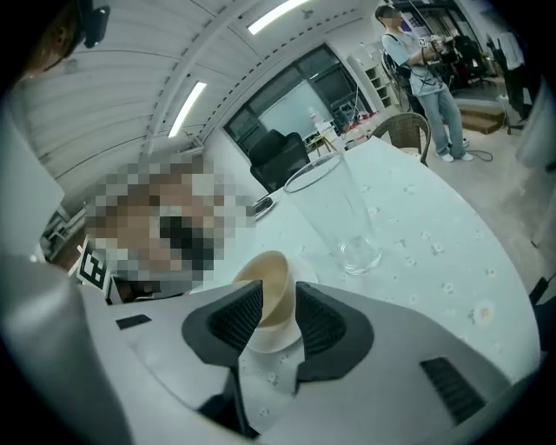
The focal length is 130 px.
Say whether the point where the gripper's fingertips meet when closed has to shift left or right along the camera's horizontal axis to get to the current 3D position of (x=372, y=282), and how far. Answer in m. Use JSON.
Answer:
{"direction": "right", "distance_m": 0.110}

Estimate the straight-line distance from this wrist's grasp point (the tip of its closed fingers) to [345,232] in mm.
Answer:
78

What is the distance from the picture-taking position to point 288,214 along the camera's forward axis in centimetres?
39.5

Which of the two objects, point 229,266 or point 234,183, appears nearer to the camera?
point 229,266

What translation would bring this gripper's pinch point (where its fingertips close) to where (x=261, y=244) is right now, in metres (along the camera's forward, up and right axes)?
(0.254, -0.024, -0.046)

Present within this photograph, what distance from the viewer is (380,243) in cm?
14.6

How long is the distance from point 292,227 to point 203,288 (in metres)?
0.362

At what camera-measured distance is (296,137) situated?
3.023 ft

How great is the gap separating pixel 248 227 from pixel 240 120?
403.4 cm

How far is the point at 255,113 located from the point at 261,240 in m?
3.986

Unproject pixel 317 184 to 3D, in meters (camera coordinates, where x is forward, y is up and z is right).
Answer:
(0.092, 0.024, 0.027)

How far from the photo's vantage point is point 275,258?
0.199 metres

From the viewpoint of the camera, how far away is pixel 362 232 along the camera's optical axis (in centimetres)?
11.5

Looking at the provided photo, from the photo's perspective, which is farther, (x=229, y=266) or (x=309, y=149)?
(x=309, y=149)

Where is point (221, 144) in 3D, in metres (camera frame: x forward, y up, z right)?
(3.475, 2.170, -1.738)

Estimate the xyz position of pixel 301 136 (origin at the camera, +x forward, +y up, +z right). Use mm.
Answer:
(3114, 2126, 574)

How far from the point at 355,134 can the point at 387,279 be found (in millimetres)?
3154

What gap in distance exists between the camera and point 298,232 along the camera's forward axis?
0.956ft

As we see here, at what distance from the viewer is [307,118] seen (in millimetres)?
2831

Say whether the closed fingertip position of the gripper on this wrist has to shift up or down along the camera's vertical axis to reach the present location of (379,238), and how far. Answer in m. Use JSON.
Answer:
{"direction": "up", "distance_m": 0.024}

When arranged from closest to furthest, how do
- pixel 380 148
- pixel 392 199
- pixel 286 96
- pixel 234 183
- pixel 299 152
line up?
pixel 392 199, pixel 380 148, pixel 299 152, pixel 286 96, pixel 234 183

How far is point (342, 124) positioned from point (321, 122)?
754 mm

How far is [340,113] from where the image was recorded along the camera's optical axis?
2524 mm

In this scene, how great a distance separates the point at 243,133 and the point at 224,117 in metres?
0.709

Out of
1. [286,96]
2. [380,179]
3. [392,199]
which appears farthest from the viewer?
[286,96]

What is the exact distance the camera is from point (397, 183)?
0.626ft

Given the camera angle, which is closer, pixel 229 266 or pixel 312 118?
pixel 229 266
